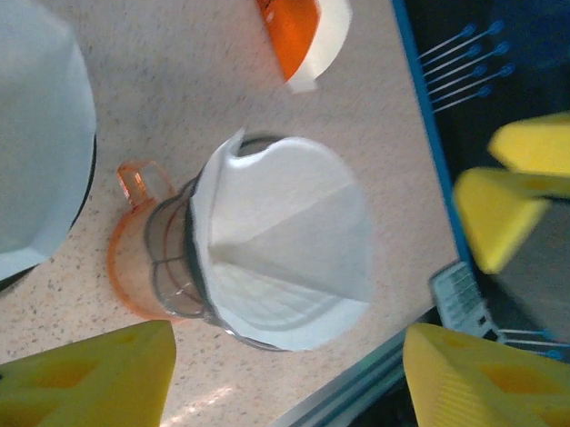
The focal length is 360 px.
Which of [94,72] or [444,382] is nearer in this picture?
[444,382]

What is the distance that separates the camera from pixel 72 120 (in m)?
0.102

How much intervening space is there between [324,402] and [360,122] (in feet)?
1.198

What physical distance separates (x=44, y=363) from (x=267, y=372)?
30.0cm

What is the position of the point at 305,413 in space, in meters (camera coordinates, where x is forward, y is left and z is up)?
(0.360, -0.020, -0.205)

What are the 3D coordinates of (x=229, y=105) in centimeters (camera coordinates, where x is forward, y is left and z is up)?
(36.8, 5.8, 11.2)

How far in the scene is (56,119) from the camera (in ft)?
0.341

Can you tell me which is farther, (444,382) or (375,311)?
(375,311)

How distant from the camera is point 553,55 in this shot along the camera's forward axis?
1.739ft

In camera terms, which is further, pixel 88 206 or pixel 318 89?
pixel 318 89

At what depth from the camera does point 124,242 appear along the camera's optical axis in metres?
0.276

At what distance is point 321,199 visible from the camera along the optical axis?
0.656ft

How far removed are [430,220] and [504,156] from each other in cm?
40.7

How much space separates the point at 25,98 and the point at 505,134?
220 mm

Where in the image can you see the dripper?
[152, 266]

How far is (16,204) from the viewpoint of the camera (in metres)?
0.094

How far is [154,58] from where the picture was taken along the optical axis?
1.058 ft

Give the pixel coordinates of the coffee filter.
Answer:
[284,253]

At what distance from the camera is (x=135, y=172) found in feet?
0.803
